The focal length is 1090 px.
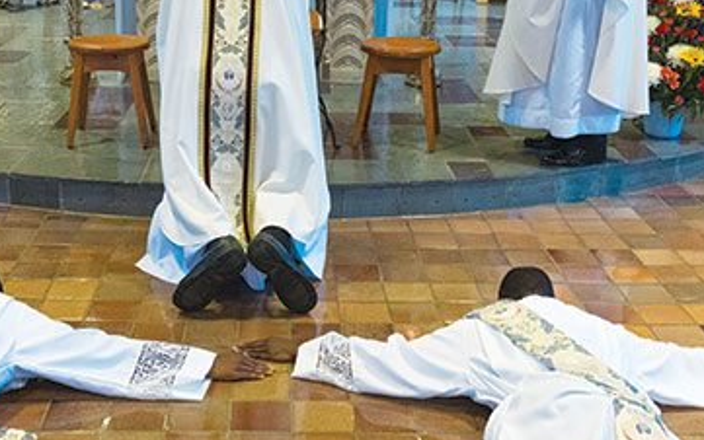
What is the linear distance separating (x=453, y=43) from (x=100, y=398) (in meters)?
5.47

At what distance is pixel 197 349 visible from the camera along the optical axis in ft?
10.9

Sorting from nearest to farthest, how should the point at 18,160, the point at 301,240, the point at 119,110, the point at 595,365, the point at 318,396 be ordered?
1. the point at 595,365
2. the point at 318,396
3. the point at 301,240
4. the point at 18,160
5. the point at 119,110

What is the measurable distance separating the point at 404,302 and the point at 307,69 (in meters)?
0.94

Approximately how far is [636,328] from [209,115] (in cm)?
169

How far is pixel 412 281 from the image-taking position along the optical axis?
414 centimetres

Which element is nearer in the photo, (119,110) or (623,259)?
(623,259)

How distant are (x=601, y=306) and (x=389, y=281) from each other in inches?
30.6

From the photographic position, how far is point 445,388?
3.12m

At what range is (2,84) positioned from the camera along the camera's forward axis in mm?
6532

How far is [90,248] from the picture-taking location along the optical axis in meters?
4.40

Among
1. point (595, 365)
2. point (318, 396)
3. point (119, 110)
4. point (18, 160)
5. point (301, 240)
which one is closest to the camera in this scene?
point (595, 365)

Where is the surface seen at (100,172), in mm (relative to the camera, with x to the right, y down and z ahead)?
(-1141, -216, 4860)

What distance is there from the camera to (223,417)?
3.07 meters

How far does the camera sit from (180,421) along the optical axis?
305 cm

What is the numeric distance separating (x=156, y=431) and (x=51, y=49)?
17.5ft

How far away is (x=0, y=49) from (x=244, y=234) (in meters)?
4.51

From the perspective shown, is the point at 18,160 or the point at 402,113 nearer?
the point at 18,160

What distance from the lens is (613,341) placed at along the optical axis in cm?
299

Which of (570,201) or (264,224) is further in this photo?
(570,201)

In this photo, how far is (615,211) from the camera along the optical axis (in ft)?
16.7

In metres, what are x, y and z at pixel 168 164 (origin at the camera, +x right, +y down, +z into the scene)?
(-0.68, -0.21, 3.98)

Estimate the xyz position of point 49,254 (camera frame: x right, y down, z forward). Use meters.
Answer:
(-1.22, 0.14, 4.33)
